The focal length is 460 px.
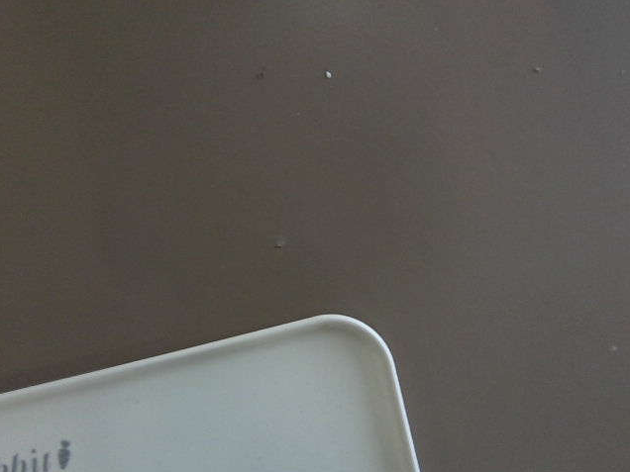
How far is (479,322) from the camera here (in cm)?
25.5

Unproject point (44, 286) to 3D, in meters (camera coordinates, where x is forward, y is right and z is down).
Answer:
(0.263, -0.156, 0.029)

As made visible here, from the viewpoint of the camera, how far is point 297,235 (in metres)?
0.257

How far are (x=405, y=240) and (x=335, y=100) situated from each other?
0.087m

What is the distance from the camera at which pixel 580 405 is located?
255 mm

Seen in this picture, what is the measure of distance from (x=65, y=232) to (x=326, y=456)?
19.6 centimetres

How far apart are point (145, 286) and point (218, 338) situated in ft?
0.169

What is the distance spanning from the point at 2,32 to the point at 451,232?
27.9 cm

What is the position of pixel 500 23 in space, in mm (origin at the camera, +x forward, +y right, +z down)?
(249, 101, -116)

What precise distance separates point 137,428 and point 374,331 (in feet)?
0.481

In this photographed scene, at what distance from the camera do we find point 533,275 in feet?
0.831

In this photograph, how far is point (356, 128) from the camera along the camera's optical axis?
254 mm

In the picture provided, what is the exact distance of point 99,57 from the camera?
0.846 ft

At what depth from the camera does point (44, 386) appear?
0.259 meters

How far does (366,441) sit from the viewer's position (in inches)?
10.15

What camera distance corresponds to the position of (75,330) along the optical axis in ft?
0.864

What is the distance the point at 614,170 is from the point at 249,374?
231 millimetres

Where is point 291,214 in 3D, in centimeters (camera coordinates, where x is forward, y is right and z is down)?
(25.7, -1.3, -1.2)
